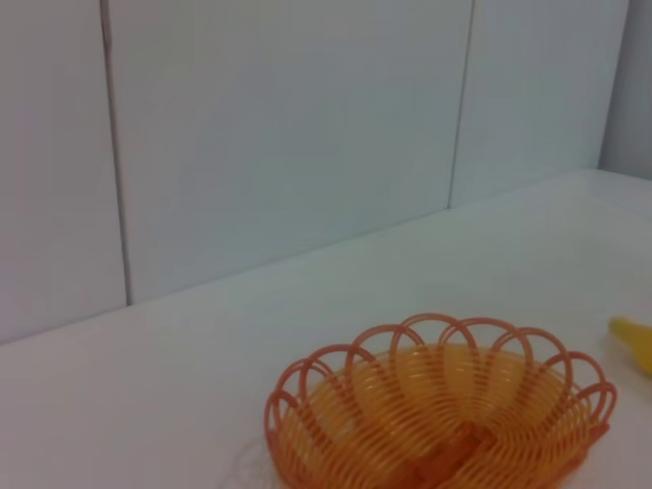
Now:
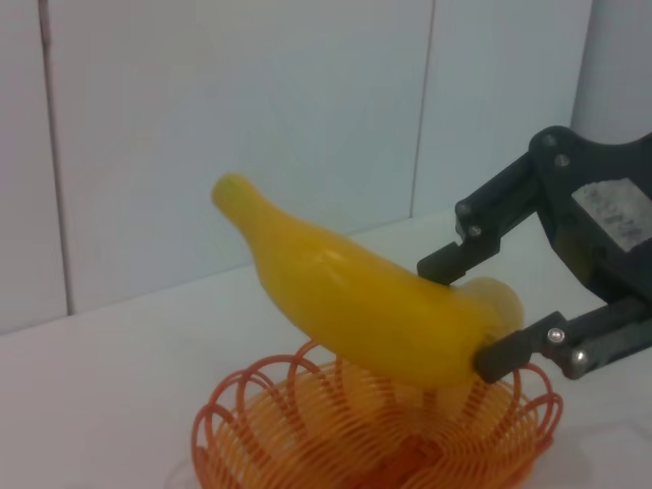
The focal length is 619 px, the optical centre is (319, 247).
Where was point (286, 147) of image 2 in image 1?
[329, 141]
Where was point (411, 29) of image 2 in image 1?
[450, 21]
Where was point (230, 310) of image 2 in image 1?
[278, 300]
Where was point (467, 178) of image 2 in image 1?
[503, 169]
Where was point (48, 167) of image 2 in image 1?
[108, 165]
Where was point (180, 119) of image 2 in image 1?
[230, 116]
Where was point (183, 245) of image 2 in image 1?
[232, 237]
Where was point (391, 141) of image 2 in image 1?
[430, 133]
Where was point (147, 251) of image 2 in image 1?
[198, 244]
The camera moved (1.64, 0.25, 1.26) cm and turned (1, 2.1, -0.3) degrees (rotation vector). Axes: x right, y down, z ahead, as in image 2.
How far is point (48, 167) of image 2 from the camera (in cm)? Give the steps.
In image 1: (108, 165)
Lens distortion: small
Corrected for the turn = (108, 165) rotated by (-1, -2.1, 0.3) degrees = (83, 174)
Shift in x = 83 - 48 = 35 px
Pixels from centre = 83 - 319 = -236 px
Depth = (focal length × move right - pixels from centre × move ahead) / shift = (619 × 1.64 - (-236) × 1.26) / 35 = (1015.16 - (-297.36)) / 35 = 1312.52 / 35 = 37.5 cm
